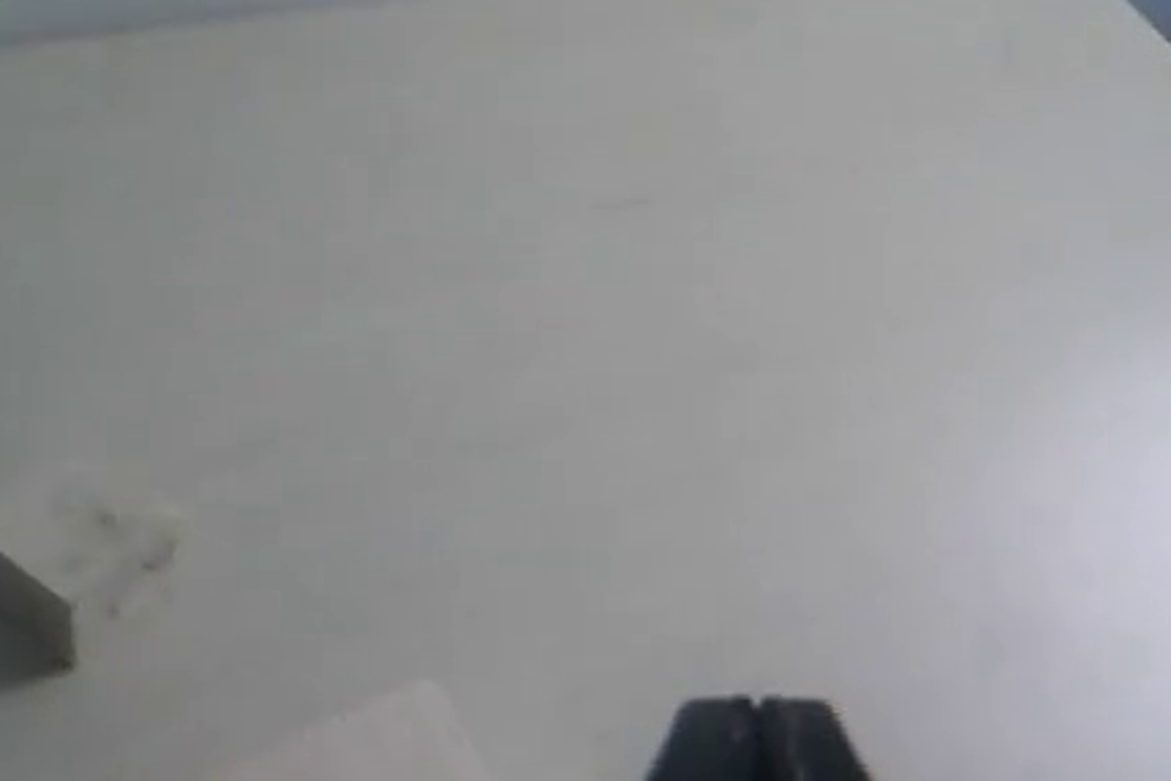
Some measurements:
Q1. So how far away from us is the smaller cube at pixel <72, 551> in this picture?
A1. 382 millimetres

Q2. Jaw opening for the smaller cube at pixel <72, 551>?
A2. 52 millimetres

